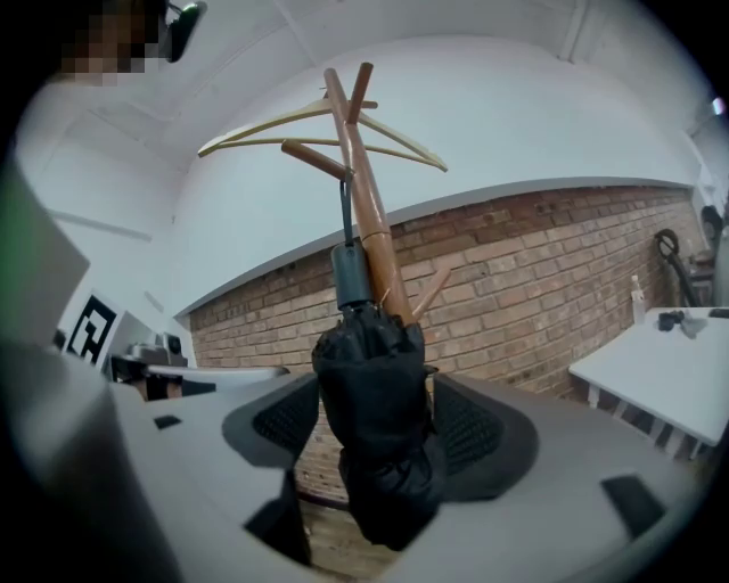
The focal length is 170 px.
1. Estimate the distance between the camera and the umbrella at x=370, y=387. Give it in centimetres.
around 9.5 cm
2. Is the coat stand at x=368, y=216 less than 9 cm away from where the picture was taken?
no
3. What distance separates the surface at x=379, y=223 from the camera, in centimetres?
around 16.6 cm
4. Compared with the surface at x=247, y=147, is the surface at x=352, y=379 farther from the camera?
no
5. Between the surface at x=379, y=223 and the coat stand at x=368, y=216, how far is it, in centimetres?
around 1.4 cm
